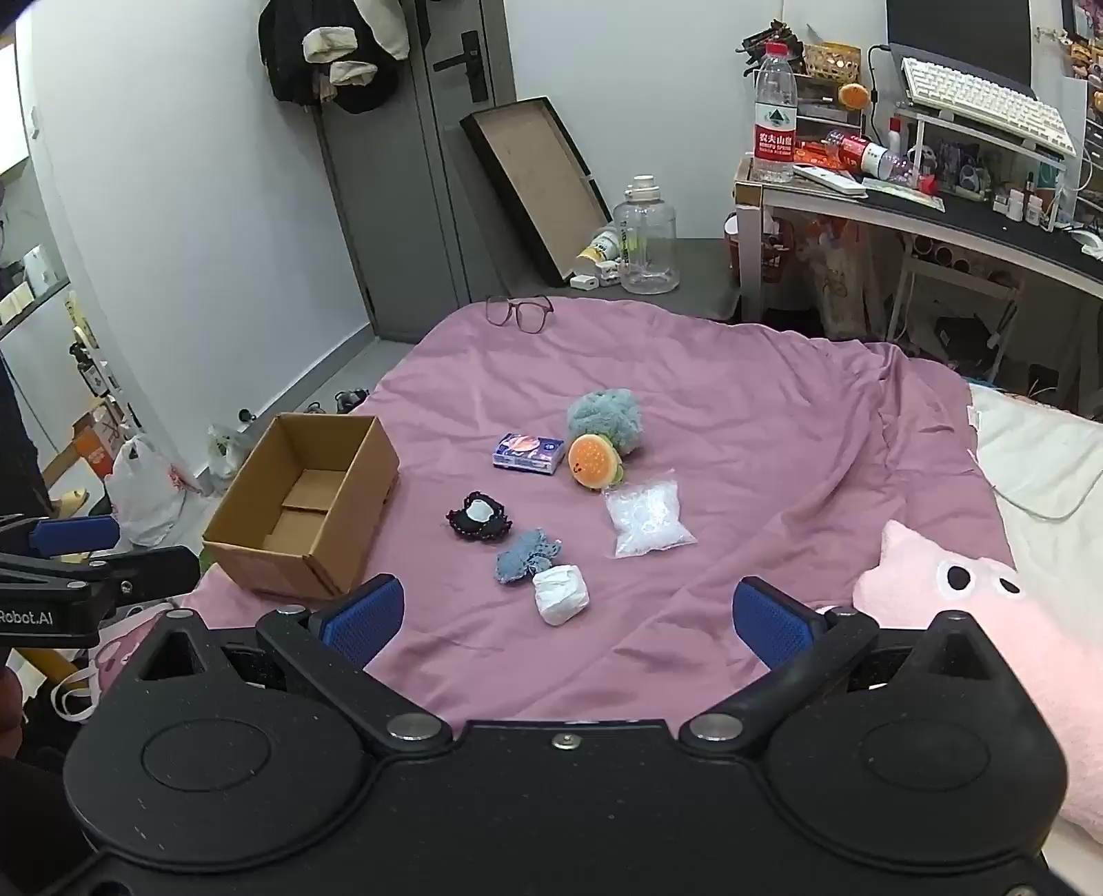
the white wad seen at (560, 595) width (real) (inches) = 1.8
